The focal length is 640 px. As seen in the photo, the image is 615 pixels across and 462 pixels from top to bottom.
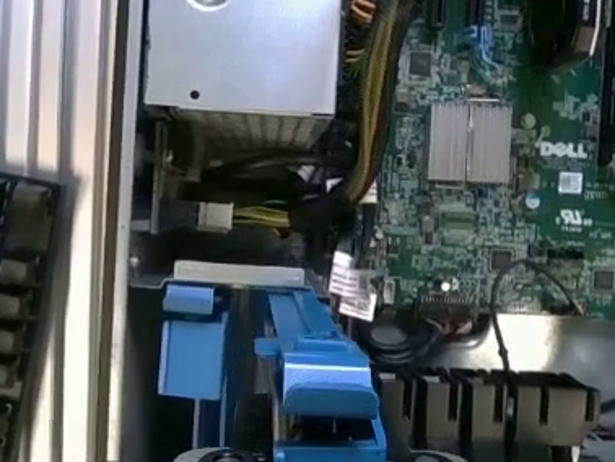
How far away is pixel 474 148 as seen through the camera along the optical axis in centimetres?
35.2

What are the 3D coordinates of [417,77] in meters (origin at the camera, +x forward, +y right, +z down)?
(0.358, 0.060, -0.085)

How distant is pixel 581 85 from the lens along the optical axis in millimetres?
364

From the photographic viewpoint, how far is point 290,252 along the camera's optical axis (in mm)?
289

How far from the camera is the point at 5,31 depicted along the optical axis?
1.197 feet

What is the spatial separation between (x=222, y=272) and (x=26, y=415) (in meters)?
0.226

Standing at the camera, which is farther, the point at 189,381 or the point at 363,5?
the point at 363,5

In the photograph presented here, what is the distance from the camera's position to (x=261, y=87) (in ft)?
0.681

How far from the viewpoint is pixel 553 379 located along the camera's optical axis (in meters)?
0.308

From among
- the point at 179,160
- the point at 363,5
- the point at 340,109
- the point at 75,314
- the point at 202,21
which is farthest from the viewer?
the point at 75,314

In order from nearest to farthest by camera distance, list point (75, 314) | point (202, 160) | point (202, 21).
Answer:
1. point (202, 21)
2. point (202, 160)
3. point (75, 314)

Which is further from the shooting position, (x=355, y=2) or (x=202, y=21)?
(x=355, y=2)

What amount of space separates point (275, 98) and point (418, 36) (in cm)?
17.8

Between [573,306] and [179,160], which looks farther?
[573,306]

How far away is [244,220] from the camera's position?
0.917ft

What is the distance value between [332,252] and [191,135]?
0.096 metres

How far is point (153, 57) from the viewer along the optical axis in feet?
0.671

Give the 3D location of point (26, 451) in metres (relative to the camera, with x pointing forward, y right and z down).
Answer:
(0.371, -0.167, 0.131)

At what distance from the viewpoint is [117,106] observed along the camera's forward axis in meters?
0.201

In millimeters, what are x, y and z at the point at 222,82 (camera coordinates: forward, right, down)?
(207, -28, -49)

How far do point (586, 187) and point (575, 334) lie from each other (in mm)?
85

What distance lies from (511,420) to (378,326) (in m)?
0.091

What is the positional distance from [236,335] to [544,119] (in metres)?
0.223
